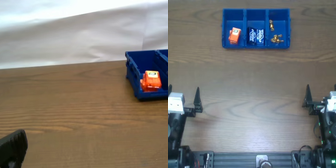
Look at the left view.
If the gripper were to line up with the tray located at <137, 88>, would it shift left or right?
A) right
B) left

A)

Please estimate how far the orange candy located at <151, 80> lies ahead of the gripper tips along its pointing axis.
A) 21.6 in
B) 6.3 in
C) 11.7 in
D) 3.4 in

C)

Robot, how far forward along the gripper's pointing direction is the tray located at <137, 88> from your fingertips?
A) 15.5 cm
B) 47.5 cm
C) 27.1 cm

C)

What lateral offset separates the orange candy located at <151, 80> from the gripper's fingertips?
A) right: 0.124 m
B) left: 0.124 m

A)

